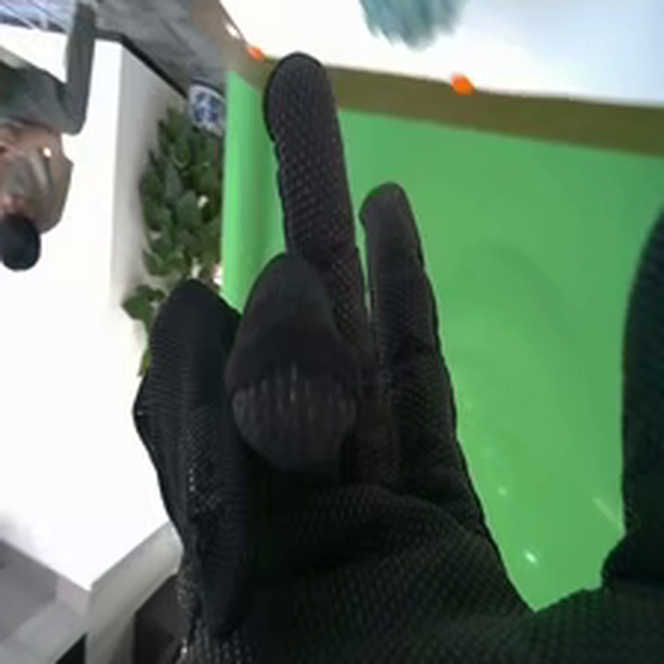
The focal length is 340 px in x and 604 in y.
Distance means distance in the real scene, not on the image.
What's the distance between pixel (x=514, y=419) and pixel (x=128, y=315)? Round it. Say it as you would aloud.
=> two hundred seventy-six centimetres
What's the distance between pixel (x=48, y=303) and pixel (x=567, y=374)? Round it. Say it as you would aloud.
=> three hundred thirty centimetres
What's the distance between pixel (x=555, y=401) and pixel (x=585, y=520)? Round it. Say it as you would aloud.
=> twenty centimetres
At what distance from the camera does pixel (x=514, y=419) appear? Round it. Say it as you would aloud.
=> ninety-six centimetres
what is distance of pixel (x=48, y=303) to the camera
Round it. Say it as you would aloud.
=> two hundred fifty-six centimetres
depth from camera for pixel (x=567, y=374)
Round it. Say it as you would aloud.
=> ninety-four centimetres
